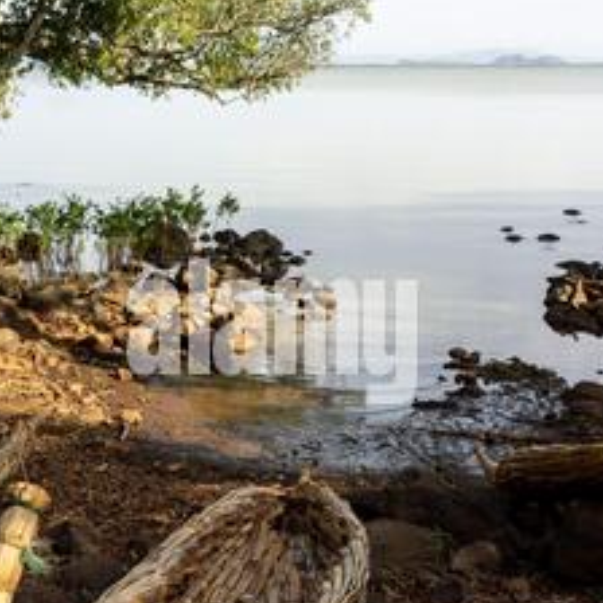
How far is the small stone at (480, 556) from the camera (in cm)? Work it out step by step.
Opposite edges: (450, 563), (502, 555)
Physical span ≈ 36.7 cm
Span in pixels = sqrt((502 - 450)^2 + (563 - 555)^2) = 53 px
Focal length ≈ 1310 px
Depth = focal length * physical span / span in pixels = 1310 * 36.7 / 53 = 907.1 cm
